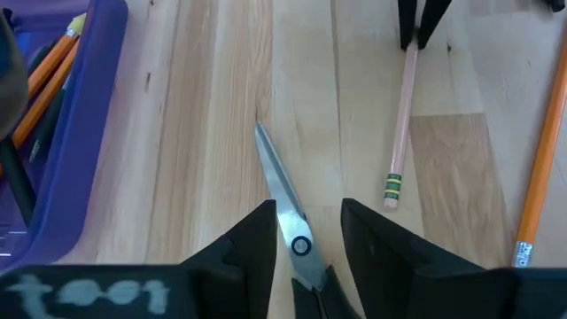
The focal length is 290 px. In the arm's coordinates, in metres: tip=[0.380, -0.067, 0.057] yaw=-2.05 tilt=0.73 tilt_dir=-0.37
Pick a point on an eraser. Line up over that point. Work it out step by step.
Eraser: at (391, 203)
Going straight down, the gripper lands at: (313, 233)
Error right in the picture ≈ 0.045 m
Error up in the picture ≈ 0.017 m
Picture right, in the arm's axes = (cos(yaw), sin(yaw)) = (cos(-2.05), sin(-2.05)) = (-0.461, -0.887)
Picture up, in the arm's axes = (-sin(yaw), cos(yaw)) = (0.887, -0.461)
Move = error right · picture right + error up · picture up = 0.045 · (-0.461, -0.887) + 0.017 · (0.887, -0.461) = (-0.006, -0.048) m
New position = tip + move = (0.380, -0.067) + (-0.006, -0.048) = (0.374, -0.115) m
Distance to move = √((-0.006)² + (-0.048)²) = 0.048 m
Already lined up (within 0.02 m)? 0.048 ≥ 0.02, so no
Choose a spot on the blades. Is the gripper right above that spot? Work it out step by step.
Blades: at (270, 164)
Going straight down, the gripper lands at: (313, 233)
Error right in the picture ≈ -0.025 m
Error up in the picture ≈ 0.042 m
Picture right, in the arm's axes = (cos(yaw), sin(yaw)) = (cos(-2.05), sin(-2.05)) = (-0.461, -0.887)
Picture up, in the arm's axes = (-sin(yaw), cos(yaw)) = (0.887, -0.461)
Move = error right · picture right + error up · picture up = -0.025 · (-0.461, -0.887) + 0.042 · (0.887, -0.461) = (0.049, 0.003) m
New position = tip + move = (0.380, -0.067) + (0.049, 0.003) = (0.429, -0.064) m
Distance to move = √(0.049² + 0.003²) = 0.049 m
Lined up (within 0.02 m)? 0.049 ≥ 0.02, so no
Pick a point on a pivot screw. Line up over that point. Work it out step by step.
Pivot screw: at (301, 245)
Going straight down, the gripper lands at: (313, 233)
Error right in the picture ≈ -0.007 m
Error up in the picture ≈ -0.007 m
Picture right, in the arm's axes = (cos(yaw), sin(yaw)) = (cos(-2.05), sin(-2.05)) = (-0.461, -0.887)
Picture up, in the arm's axes = (-sin(yaw), cos(yaw)) = (0.887, -0.461)
Move = error right · picture right + error up · picture up = -0.007 · (-0.461, -0.887) + (-0.007) · (0.887, -0.461) = (-0.003, 0.009) m
New position = tip + move = (0.380, -0.067) + (-0.003, 0.009) = (0.377, -0.058) m
Distance to move = √((-0.003)² + 0.009²) = 0.009 m
Already lined up (within 0.02 m)? 0.009 < 0.02, so yes
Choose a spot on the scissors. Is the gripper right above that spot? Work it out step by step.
Scissors: at (285, 208)
Going straight down, the gripper lands at: (313, 233)
Error right in the picture ≈ -0.015 m
Error up in the picture ≈ 0.015 m
Picture right, in the arm's axes = (cos(yaw), sin(yaw)) = (cos(-2.05), sin(-2.05)) = (-0.461, -0.887)
Picture up, in the arm's axes = (-sin(yaw), cos(yaw)) = (0.887, -0.461)
Move = error right · picture right + error up · picture up = -0.015 · (-0.461, -0.887) + 0.015 · (0.887, -0.461) = (0.020, 0.006) m
New position = tip + move = (0.380, -0.067) + (0.020, 0.006) = (0.400, -0.061) m
Distance to move = √(0.020² + 0.006²) = 0.021 m
Lined up (within 0.02 m)? 0.021 ≥ 0.02, so no
